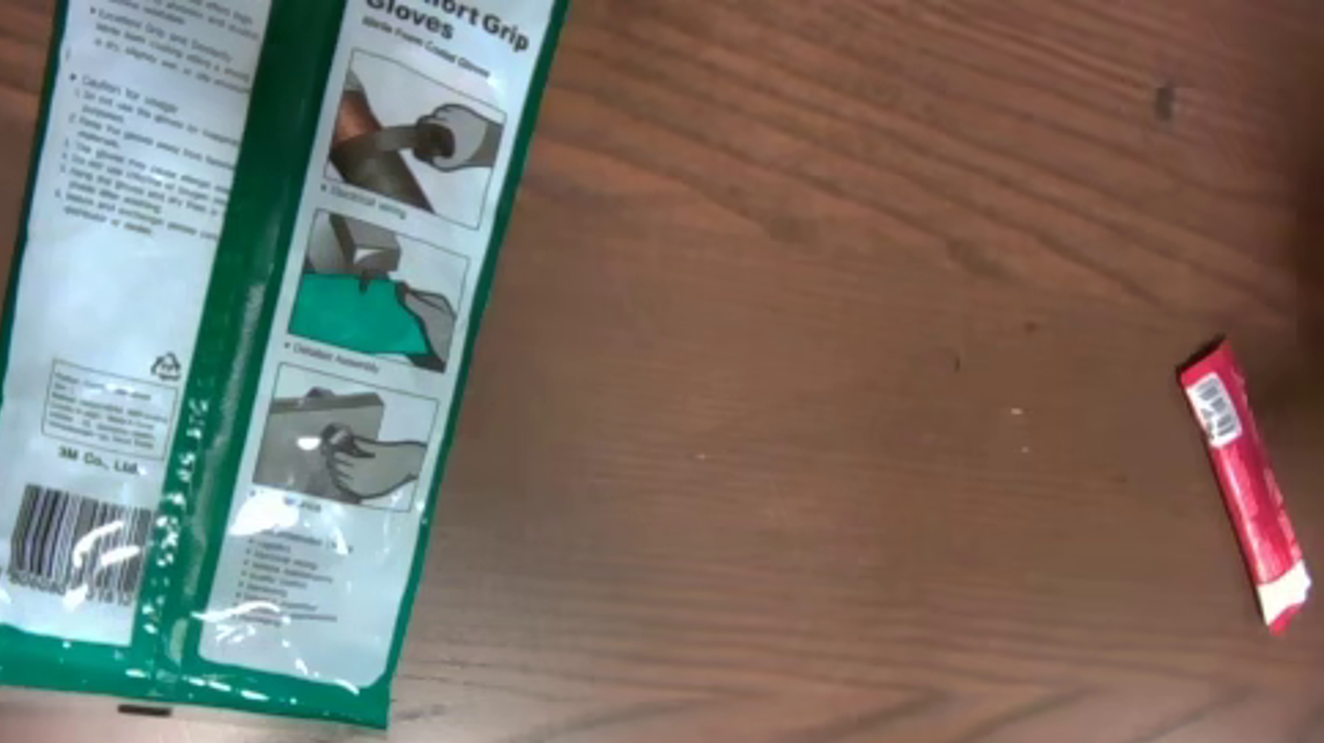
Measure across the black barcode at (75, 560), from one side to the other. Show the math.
True size ≈ 3.0 cm
Edge pixels: (68, 594), (88, 500)
Size in the image = sqrt((88 - 68)^2 + (594 - 500)^2) = 96 px
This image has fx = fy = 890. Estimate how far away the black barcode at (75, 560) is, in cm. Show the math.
Distance from the camera = focal length * true size / size in the image = 890 * 3.0 / 96 = 27.8 cm
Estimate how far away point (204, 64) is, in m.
0.251
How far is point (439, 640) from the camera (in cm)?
32.2
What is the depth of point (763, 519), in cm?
35.1
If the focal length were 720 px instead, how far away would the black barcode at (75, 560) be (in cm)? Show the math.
Distance from the camera = focal length * true size / size in the image = 720 * 3.0 / 96 = 22.5 cm
